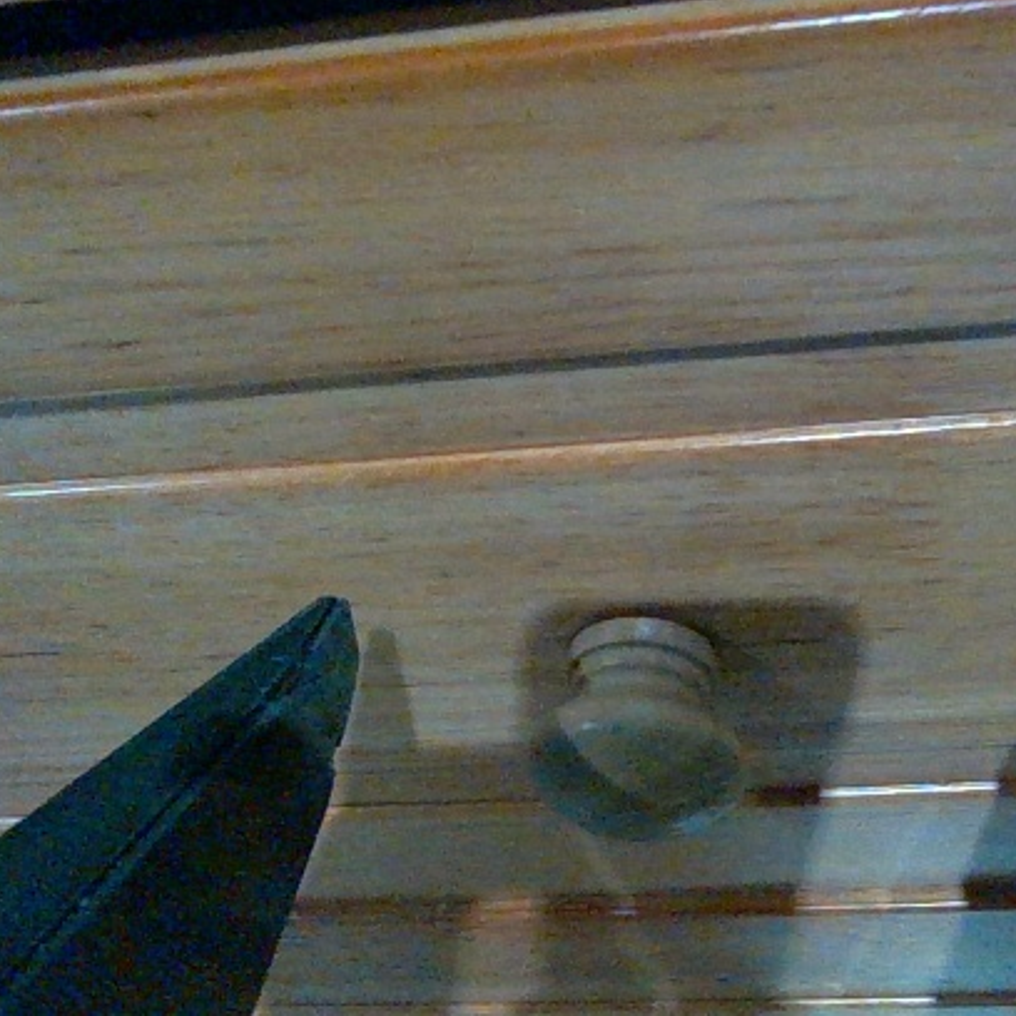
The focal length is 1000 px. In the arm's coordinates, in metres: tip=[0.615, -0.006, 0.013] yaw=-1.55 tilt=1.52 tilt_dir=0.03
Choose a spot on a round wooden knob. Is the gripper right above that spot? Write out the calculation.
Round wooden knob: pixel (638, 723)
Going straight down, the gripper lands at: (745, 641)
Gap right in the picture ≈ -0.012 m
Gap up in the picture ≈ -0.002 m
Picture right, in the arm's axes = (cos(yaw), sin(yaw)) = (cos(-1.55), sin(-1.55)) = (0.021, -1.000)
Picture up, in the arm's axes = (-sin(yaw), cos(yaw)) = (1.000, 0.021)
Move = gap right × picture right + gap up × picture up = -0.012 × (0.021, -1.000) + (-0.002) × (1.000, 0.021) = (-0.002, 0.012) m
Goal = tip + move = (0.615, -0.006) + (-0.002, 0.012) = (0.613, 0.006) m
Distance to move = √((-0.002)² + 0.012²) = 0.012 m
Lined up (within 0.02 m)? 0.012 < 0.02, so yes
